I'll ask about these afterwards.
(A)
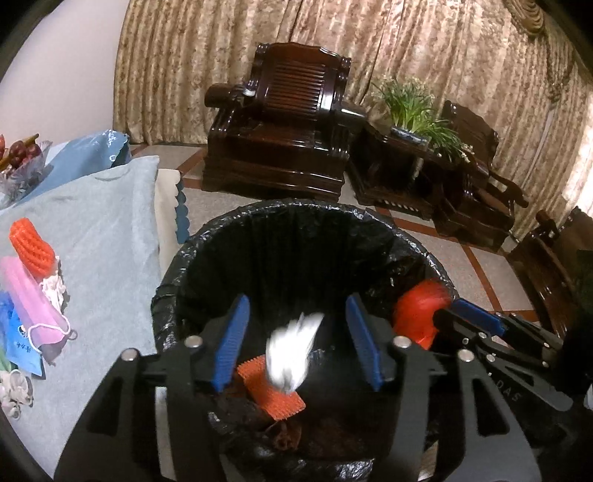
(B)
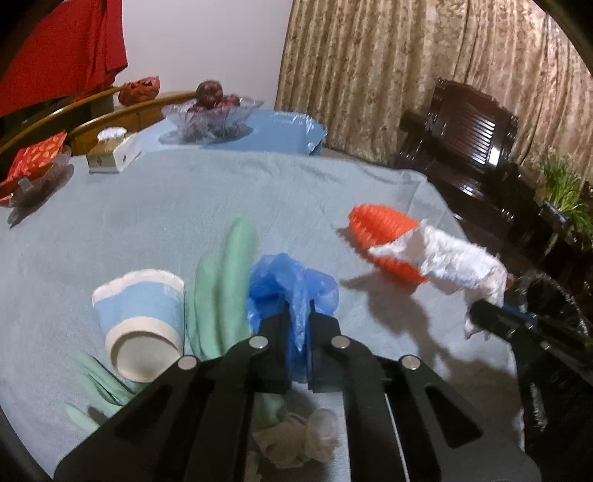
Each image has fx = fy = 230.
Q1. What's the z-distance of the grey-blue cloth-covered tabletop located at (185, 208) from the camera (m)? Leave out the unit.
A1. 0.27

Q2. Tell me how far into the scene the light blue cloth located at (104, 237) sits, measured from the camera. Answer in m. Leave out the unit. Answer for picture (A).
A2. 0.23

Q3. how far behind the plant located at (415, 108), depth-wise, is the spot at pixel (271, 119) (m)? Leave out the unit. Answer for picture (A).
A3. 0.33

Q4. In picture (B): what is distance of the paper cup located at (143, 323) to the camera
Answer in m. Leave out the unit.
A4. 0.10

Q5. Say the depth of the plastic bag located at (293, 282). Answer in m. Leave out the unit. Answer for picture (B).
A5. 0.12

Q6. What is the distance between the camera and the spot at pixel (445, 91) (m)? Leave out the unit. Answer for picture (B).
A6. 1.12

